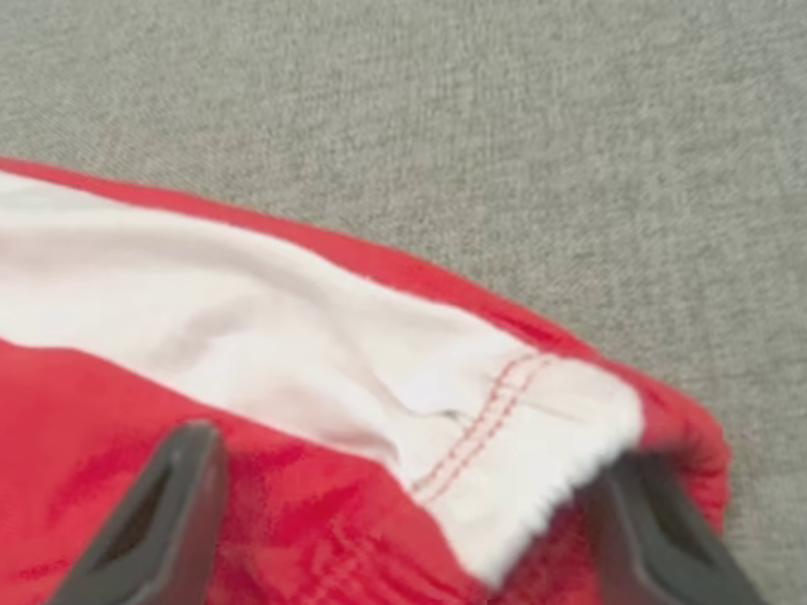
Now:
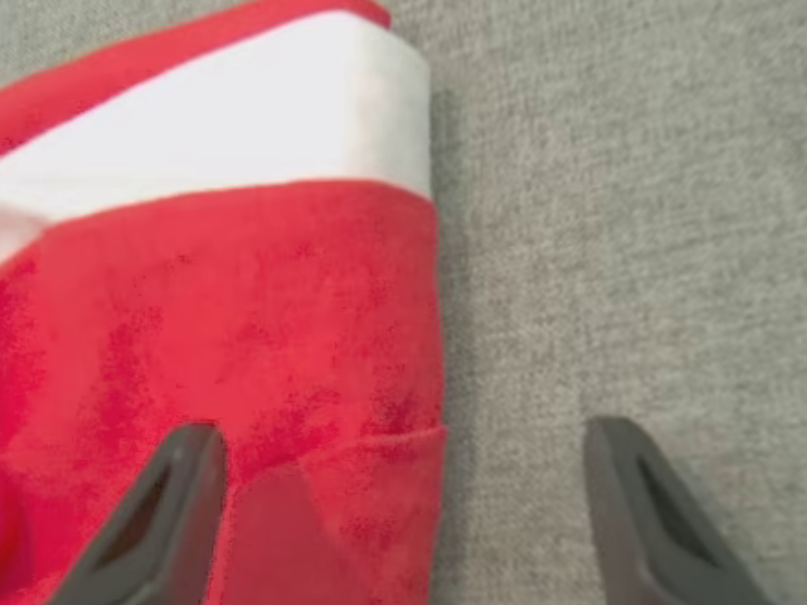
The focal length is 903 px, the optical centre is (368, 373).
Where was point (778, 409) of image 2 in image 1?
out of view
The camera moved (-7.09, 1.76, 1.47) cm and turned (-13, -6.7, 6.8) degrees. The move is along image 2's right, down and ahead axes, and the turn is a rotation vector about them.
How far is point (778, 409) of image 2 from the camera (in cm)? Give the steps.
In image 1: out of view, so can't triangulate
Estimated depth: about 10.4 cm
